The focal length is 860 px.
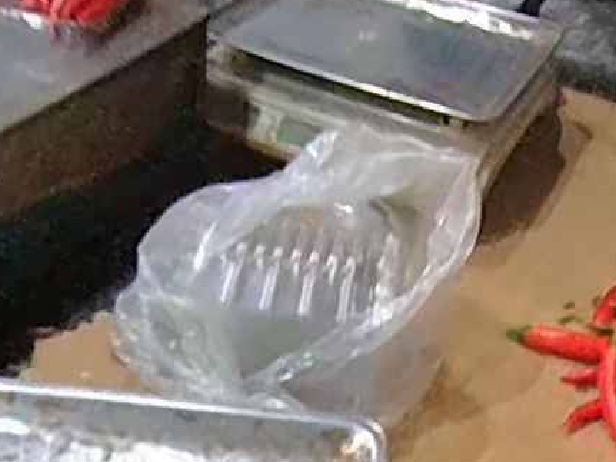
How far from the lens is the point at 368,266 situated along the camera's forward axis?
0.68 metres

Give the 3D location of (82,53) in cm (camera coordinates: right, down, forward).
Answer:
(-19.1, -15.0, 74.1)

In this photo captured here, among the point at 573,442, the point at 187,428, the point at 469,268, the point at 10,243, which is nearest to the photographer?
the point at 187,428

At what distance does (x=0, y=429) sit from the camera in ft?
1.58

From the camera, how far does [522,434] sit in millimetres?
633

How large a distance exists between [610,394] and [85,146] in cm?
46.0

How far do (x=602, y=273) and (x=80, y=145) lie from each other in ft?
1.58

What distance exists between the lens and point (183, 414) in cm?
49.6

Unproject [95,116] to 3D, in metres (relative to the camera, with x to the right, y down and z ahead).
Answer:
(-0.175, -0.094, 0.716)

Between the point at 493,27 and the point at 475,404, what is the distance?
45.5cm

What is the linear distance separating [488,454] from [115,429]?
27.6cm

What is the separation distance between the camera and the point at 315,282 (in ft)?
2.17

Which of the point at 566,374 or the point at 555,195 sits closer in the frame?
the point at 566,374

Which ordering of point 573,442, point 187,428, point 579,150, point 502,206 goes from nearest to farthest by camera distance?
point 187,428
point 573,442
point 502,206
point 579,150

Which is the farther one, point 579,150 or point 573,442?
point 579,150

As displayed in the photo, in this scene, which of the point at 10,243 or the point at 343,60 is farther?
the point at 343,60

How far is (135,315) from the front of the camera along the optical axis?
0.62 meters

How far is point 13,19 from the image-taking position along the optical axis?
733 mm

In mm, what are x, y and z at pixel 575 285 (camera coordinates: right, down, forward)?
(244, 50, 788)

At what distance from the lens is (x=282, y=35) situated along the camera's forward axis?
935 mm

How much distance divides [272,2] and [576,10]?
0.38 metres

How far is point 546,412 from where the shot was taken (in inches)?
25.61

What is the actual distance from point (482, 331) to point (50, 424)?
37.7 centimetres
